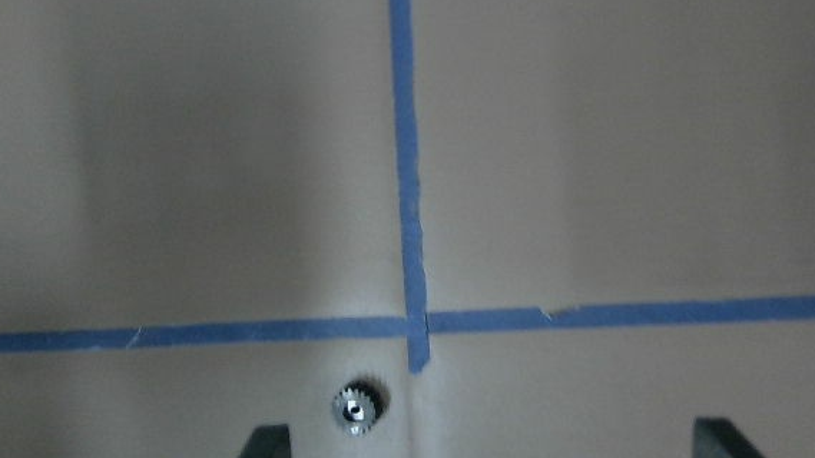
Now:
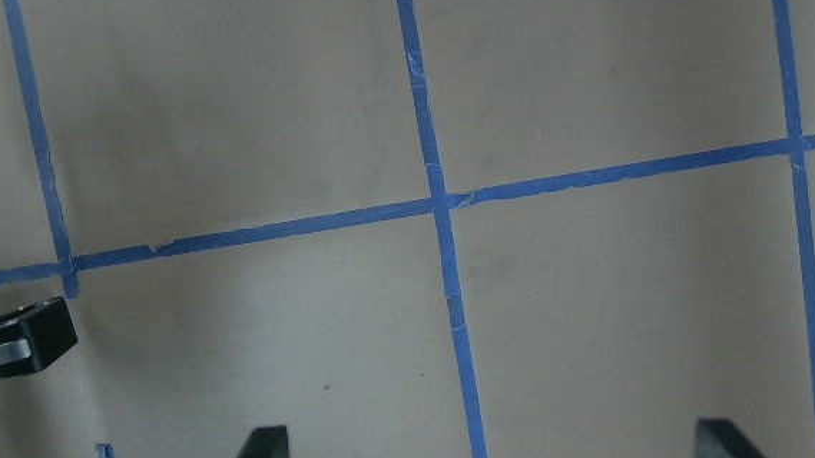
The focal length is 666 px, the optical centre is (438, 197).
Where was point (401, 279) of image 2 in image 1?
out of view
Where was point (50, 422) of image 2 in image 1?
out of view
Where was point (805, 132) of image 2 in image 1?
out of view
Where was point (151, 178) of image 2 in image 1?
[556, 208]
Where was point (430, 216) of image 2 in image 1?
out of view
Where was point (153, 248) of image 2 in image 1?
[547, 313]
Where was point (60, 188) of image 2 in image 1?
[423, 210]
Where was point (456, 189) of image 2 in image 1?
out of view
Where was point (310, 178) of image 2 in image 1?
[810, 231]
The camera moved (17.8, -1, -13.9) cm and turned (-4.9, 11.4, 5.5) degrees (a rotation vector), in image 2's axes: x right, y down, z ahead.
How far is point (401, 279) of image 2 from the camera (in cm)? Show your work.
Same point in image 1: out of view, so can't triangulate
Depth by eye ≈ 44.2 cm
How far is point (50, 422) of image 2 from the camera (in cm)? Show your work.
Same point in image 1: out of view, so can't triangulate
Depth by eye ≈ 44.4 cm
